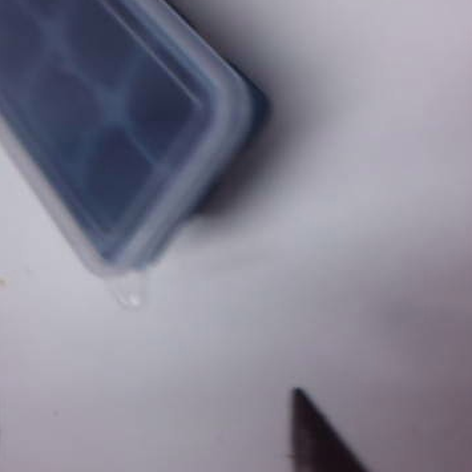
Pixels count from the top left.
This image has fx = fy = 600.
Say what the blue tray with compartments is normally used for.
Making ice cubes

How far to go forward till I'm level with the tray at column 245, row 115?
~6.5 cm

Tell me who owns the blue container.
I can't tell from the photo who owns the blue container.

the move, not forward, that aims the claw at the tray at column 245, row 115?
right: 1.9 cm and up: 1.7 cm

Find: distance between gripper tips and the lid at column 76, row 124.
~9.4 cm

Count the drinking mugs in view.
There are zero mugs in view.

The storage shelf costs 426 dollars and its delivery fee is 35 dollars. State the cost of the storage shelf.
The storage shelf costs 426 dollars.

